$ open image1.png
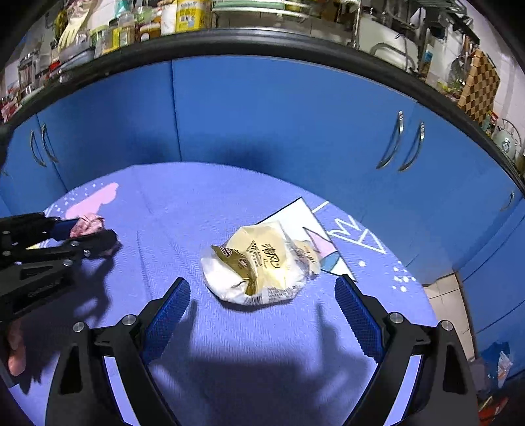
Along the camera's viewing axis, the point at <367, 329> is 0.07 meters out.
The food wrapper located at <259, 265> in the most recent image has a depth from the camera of 0.13 meters.
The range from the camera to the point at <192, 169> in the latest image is 0.24 meters.
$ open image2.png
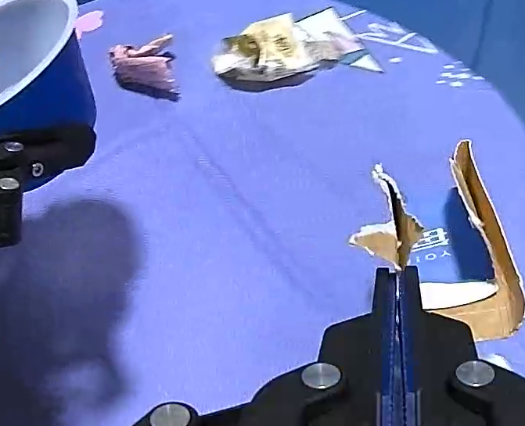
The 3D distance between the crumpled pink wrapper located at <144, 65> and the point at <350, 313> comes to 0.22 meters.
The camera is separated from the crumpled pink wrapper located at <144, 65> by 0.33 meters.
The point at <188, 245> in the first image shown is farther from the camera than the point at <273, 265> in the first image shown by 0.03 meters.
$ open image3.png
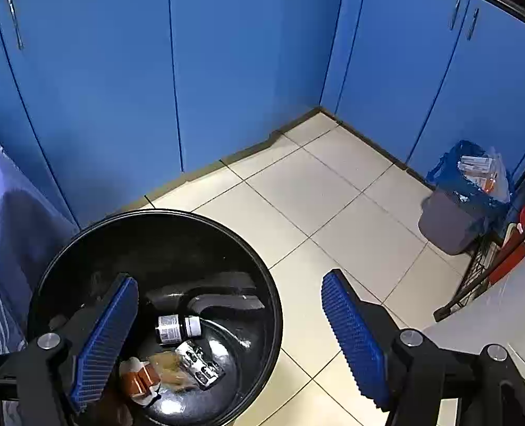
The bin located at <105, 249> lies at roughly 0.29 meters from the camera.
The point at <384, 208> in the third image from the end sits 0.38 meters from the camera.
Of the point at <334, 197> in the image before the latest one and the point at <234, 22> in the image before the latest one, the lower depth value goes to the point at <334, 197> in the image before the latest one.
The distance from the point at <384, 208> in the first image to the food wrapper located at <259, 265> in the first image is 0.37 meters.
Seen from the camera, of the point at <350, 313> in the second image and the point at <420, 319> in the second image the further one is the point at <350, 313> in the second image.
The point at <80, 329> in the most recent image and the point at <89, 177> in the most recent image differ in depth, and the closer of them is the point at <80, 329> in the most recent image.
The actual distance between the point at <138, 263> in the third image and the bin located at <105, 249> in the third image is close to 0.05 meters.
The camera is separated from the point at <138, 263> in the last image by 0.33 meters.
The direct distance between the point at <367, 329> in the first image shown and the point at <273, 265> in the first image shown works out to 0.08 meters.
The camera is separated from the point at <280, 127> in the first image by 0.26 meters.
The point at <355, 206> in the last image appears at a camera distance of 1.04 meters.
